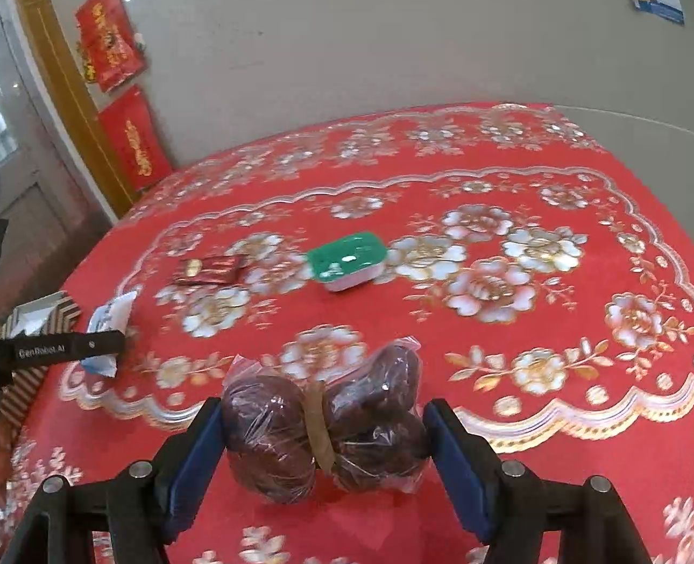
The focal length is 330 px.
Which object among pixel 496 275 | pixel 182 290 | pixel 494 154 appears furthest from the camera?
pixel 494 154

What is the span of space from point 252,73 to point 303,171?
32.4 centimetres

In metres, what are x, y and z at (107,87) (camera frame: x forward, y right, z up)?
(0.546, -0.565, 0.499)

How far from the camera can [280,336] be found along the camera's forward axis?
0.690 ft

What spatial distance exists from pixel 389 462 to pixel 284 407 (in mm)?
37

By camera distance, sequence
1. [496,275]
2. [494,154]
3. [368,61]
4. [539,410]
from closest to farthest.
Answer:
[539,410]
[496,275]
[494,154]
[368,61]

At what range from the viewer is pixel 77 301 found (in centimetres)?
34.7

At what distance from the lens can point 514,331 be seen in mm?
171

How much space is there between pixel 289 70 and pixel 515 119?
0.413m

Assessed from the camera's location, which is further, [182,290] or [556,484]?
[182,290]

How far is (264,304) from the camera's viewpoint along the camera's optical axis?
23.8cm

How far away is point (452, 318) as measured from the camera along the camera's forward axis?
189mm

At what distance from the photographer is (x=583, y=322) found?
0.160m

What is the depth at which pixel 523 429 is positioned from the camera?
0.129 meters

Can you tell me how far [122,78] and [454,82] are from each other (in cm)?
71.8

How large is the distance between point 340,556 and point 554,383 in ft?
0.433

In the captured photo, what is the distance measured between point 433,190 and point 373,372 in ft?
0.815

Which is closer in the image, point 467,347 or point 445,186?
point 467,347

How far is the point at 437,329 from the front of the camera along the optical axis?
186 millimetres

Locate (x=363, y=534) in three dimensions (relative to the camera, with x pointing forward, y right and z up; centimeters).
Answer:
(11.1, 0.9, -10.7)

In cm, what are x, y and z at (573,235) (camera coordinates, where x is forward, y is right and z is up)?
(21.4, 17.8, 4.1)

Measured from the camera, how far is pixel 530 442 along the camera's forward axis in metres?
0.123
